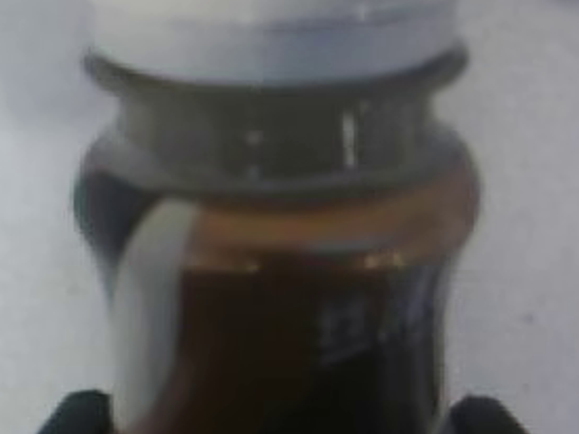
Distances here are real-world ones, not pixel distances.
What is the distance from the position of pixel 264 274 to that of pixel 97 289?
0.161ft

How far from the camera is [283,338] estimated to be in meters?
0.08

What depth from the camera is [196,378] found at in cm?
8.5

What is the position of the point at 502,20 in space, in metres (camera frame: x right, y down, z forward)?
(0.022, -0.021, 0.110)

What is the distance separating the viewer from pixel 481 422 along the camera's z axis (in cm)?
11.1

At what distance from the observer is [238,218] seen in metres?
0.08

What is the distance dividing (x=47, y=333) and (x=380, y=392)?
0.06 meters

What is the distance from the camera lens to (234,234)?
83mm

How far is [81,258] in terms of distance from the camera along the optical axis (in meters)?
0.12

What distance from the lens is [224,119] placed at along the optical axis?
3.34 inches

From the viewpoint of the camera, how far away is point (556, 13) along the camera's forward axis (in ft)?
0.36

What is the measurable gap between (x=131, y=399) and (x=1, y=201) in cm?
3.9

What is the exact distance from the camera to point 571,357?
5.32 inches

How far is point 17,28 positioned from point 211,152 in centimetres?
3.4

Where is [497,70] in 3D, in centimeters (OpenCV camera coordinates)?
(2.3, -1.6, 11.3)

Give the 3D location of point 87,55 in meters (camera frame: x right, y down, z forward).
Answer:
(-0.021, -0.017, 0.108)

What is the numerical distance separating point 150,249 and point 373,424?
0.02 metres
